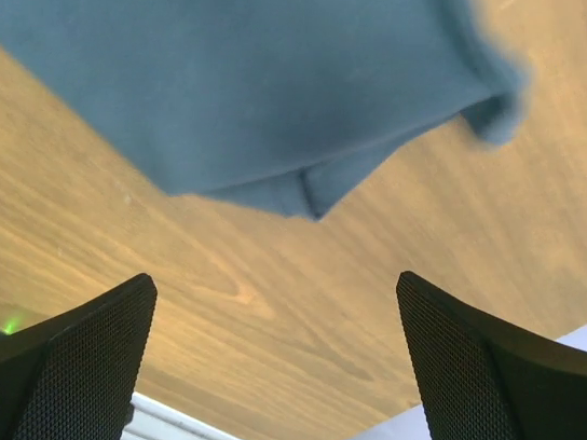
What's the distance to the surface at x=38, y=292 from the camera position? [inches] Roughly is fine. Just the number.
9
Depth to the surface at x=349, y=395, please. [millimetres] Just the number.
320
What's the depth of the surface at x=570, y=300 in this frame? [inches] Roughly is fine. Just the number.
11
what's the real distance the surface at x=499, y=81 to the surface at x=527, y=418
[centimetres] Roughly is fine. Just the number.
15
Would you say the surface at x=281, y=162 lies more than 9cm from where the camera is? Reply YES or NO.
YES.
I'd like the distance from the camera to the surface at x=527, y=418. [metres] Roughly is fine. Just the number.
0.07
